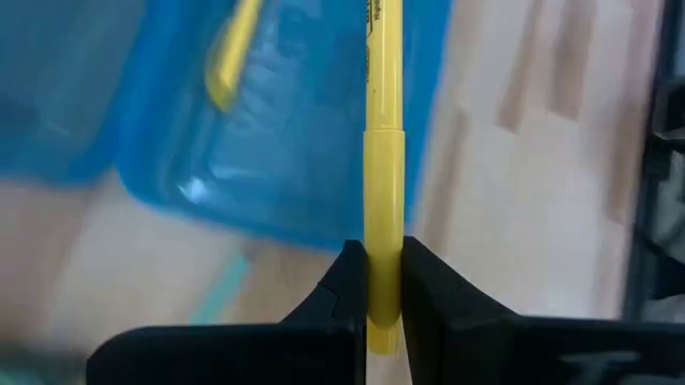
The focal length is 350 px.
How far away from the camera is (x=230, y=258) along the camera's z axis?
7.39 inches

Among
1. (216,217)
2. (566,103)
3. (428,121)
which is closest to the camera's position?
(216,217)

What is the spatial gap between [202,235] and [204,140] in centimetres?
5.4

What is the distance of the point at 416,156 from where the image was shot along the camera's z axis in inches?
8.28

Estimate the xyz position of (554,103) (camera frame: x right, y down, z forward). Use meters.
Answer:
(0.147, -0.065, 0.242)

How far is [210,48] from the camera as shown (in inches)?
7.95

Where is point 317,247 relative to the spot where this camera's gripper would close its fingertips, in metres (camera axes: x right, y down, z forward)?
(-0.026, 0.010, 0.087)

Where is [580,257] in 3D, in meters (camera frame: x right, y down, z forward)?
(0.155, 0.040, 0.226)

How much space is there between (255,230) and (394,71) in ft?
0.415

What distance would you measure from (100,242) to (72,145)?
5.4 centimetres

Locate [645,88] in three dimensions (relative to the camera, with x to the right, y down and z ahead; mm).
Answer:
(226, -81, 258)

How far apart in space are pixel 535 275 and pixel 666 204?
0.109 metres

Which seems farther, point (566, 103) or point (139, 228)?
point (566, 103)

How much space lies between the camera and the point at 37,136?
0.181 m

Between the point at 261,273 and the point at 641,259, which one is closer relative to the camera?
the point at 261,273

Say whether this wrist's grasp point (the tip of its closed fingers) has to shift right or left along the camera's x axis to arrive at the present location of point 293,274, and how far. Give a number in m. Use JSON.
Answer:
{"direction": "left", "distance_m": 0.039}

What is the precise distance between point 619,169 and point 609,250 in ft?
0.194

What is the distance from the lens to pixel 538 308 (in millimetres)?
215

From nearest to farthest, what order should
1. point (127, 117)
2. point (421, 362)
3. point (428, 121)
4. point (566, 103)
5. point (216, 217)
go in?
point (421, 362), point (127, 117), point (216, 217), point (428, 121), point (566, 103)

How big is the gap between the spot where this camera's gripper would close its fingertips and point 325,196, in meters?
0.097

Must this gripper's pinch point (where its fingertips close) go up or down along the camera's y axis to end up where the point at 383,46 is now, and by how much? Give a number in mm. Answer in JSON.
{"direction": "up", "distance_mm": 61}

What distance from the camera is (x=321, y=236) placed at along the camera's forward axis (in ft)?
0.648

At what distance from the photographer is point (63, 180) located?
179 mm

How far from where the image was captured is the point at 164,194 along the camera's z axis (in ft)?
0.609

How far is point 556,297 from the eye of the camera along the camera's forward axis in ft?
0.717

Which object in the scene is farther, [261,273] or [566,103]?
[566,103]

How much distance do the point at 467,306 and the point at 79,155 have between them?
20.6cm
